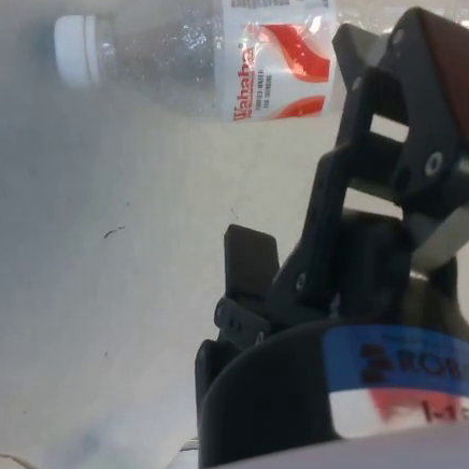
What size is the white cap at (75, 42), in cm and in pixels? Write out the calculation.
Actual size ≈ 3.1 cm
Edge pixels: (73, 15), (80, 87)
Size in the image = √((80 − 73)² + (87 − 15)²) = 72 px
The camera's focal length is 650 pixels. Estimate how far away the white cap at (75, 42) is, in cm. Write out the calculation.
Distance from the camera = focal length × actual size / size in the image = 650 × 3.1 / 72 = 28.0 cm
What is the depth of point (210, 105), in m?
0.29
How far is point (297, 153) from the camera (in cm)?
39.2
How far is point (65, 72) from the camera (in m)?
0.29
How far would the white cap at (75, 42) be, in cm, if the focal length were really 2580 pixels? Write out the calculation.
Distance from the camera = focal length × actual size / size in the image = 2580 × 3.1 / 72 = 111.1 cm
